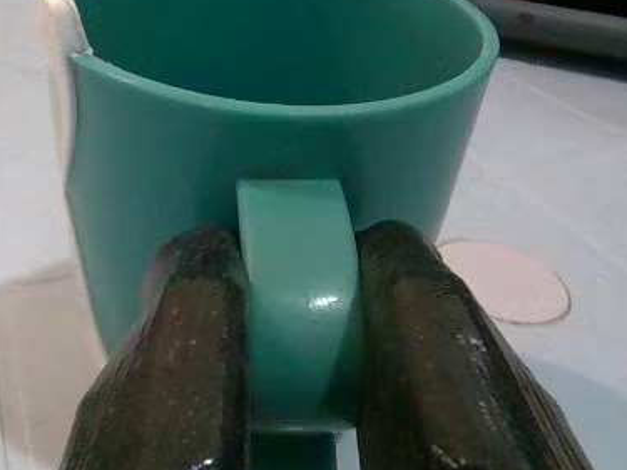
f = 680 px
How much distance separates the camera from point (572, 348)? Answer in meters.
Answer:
~0.214 metres
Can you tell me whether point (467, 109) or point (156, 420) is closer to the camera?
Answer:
Point (156, 420)
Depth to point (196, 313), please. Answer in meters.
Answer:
~0.070 metres
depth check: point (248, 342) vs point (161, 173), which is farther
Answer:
Point (161, 173)
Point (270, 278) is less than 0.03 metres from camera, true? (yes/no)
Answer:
No
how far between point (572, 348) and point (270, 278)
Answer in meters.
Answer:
~0.159 metres
